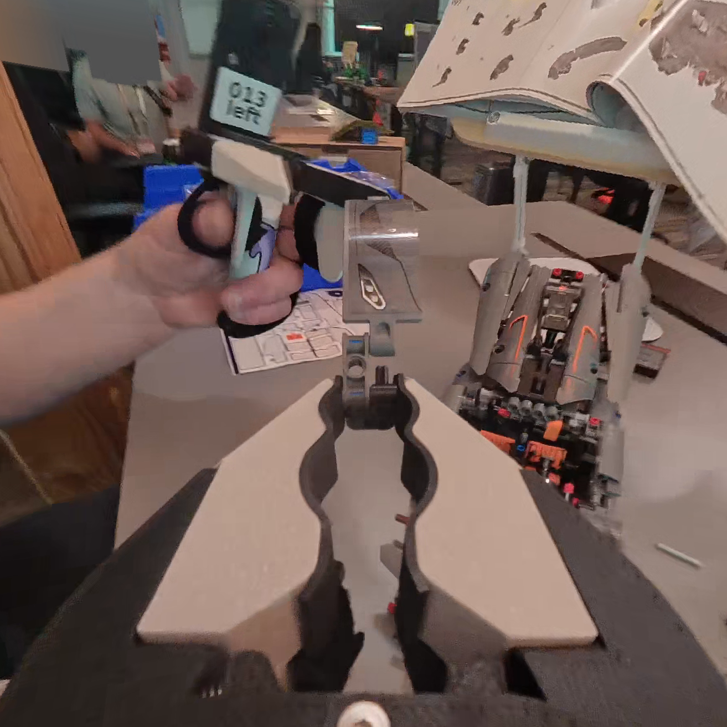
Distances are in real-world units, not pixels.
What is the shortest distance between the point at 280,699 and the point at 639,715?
0.04 m

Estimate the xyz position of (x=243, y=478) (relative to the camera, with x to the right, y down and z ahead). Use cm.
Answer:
(-2.4, 2.4, 8.8)

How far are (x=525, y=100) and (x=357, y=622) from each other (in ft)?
1.57

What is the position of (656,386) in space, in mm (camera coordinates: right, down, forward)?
(268, 26, 406)

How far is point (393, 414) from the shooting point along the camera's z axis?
0.428 feet

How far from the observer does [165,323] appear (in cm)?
35.9

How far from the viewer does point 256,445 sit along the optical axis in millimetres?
99

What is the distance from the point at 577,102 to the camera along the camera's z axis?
43.3 centimetres

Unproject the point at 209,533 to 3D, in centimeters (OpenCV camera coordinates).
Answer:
(-2.7, 3.1, 7.5)

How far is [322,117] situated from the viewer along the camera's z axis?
2061 millimetres

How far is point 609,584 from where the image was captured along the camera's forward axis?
0.215ft

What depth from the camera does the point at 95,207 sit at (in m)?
0.91

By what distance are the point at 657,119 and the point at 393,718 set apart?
0.45 meters

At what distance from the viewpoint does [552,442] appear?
29.6cm

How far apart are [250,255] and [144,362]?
0.21 meters

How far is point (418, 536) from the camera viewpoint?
75 millimetres
